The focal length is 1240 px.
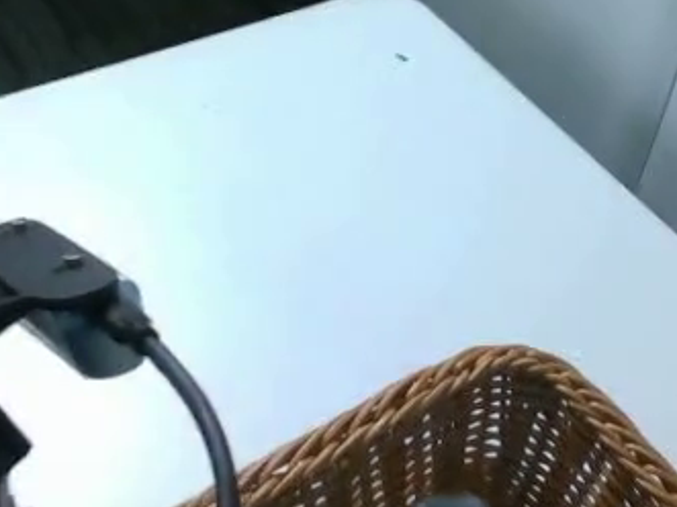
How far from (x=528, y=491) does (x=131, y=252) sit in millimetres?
277

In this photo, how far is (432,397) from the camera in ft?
1.74

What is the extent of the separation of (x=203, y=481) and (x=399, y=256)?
7.80 inches

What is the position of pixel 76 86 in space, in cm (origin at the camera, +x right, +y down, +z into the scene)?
(-17.2, -11.0, 83.0)

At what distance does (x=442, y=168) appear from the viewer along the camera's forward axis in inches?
32.06

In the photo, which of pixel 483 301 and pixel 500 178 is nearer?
pixel 483 301

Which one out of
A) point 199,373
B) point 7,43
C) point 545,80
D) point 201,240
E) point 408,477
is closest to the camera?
point 408,477

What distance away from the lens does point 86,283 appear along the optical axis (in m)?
0.35

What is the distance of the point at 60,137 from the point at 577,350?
34.7 centimetres

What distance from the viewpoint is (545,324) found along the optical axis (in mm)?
728

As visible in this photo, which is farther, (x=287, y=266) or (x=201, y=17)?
(x=201, y=17)

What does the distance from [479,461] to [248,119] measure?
0.33m

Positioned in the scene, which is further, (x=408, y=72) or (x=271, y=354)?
(x=408, y=72)

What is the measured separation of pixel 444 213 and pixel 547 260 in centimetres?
7.1

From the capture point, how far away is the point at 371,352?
27.46 inches

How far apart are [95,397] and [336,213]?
0.20 meters

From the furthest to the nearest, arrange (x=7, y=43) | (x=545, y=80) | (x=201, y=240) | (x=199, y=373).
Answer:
(x=7, y=43), (x=545, y=80), (x=201, y=240), (x=199, y=373)

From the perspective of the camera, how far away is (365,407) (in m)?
0.52

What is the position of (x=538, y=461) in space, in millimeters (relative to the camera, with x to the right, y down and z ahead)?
(93, 97, 577)

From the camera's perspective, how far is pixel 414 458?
55.0 centimetres

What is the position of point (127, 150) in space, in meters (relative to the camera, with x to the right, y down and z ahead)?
(-0.132, -0.065, 0.793)

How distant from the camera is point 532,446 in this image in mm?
576

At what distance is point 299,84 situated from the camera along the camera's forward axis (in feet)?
2.82
